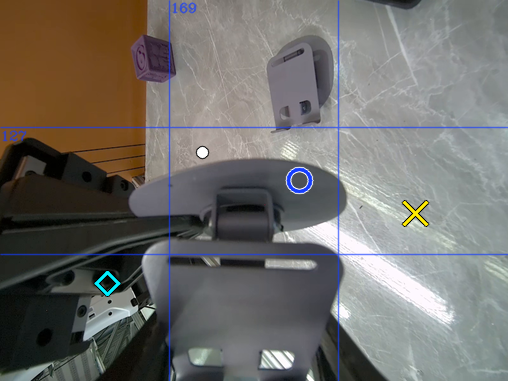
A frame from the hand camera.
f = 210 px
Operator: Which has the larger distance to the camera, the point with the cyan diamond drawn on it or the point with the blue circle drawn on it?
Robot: The point with the cyan diamond drawn on it.
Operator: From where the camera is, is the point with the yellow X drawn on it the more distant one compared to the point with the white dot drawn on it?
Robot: No.
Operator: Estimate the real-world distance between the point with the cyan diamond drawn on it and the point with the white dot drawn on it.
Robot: 323 mm.
